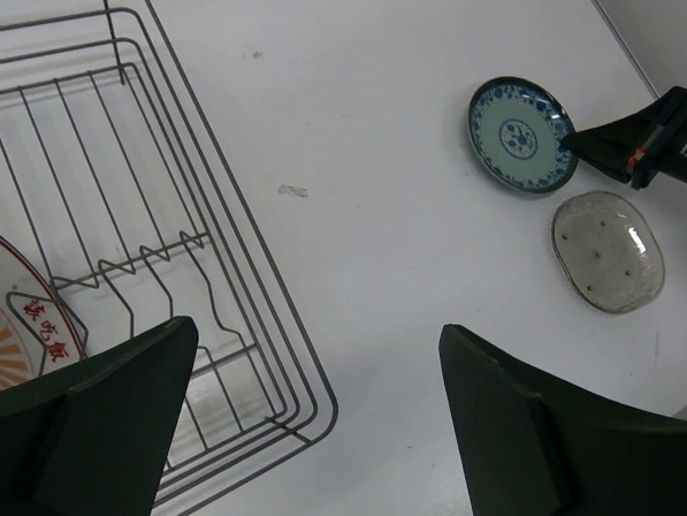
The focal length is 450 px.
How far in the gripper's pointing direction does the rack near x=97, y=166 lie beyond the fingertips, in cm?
Estimated 26.4 cm.

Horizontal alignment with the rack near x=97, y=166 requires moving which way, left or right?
Left.

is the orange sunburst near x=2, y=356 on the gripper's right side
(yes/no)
No.

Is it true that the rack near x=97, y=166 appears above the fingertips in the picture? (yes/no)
Yes.

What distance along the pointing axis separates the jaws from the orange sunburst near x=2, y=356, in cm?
About 6.4 cm.

